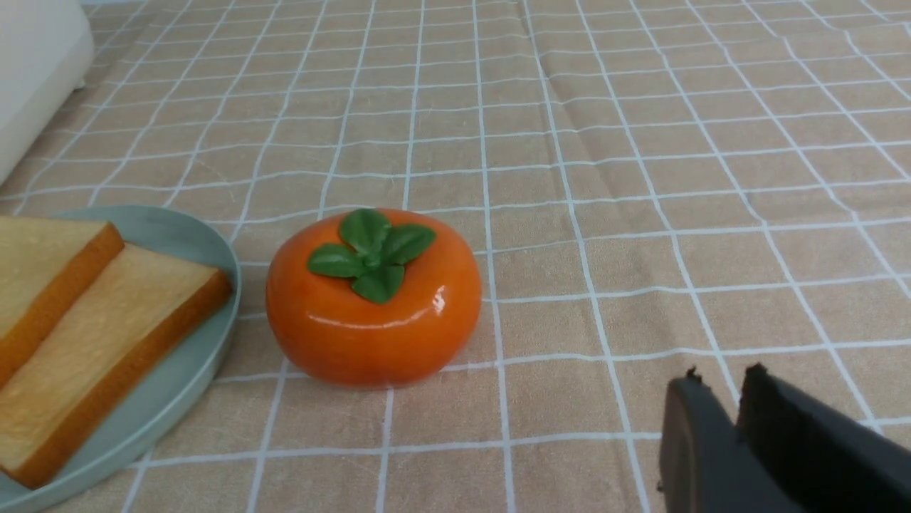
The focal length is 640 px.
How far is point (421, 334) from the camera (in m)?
0.242
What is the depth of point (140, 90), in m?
0.517
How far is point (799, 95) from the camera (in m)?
0.439
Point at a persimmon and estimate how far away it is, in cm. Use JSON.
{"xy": [374, 276], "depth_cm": 24.9}
